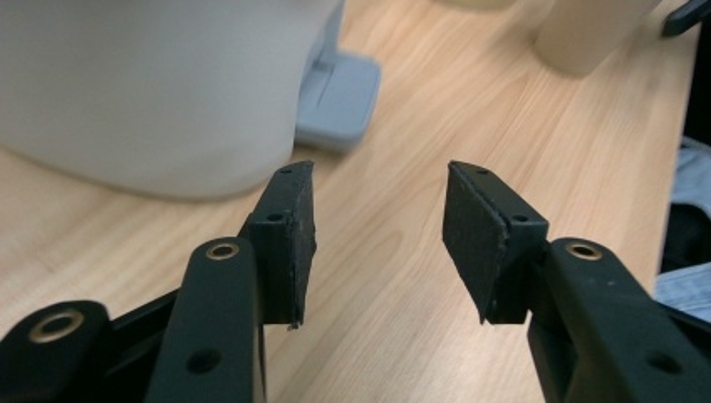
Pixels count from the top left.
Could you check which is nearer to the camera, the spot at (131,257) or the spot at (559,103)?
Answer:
The spot at (131,257)
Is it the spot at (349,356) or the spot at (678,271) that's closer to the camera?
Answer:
The spot at (349,356)
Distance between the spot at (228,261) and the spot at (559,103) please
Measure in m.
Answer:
About 0.289m
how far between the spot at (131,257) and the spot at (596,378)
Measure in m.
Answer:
About 0.172m
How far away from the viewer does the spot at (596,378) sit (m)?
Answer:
About 0.051m
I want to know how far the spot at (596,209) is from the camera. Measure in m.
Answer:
About 0.220m
